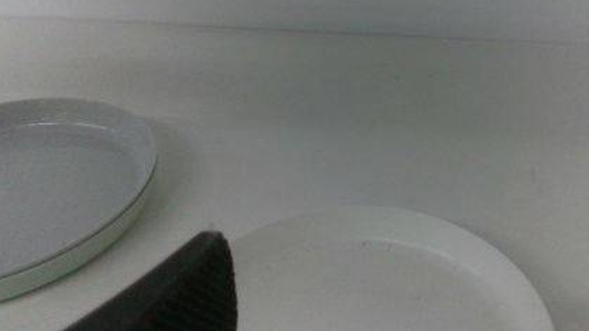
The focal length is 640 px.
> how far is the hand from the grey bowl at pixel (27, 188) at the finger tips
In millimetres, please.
367mm
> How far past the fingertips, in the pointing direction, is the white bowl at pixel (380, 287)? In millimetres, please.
183mm
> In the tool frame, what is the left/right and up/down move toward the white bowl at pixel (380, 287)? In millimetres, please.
13mm to the left / 130mm down
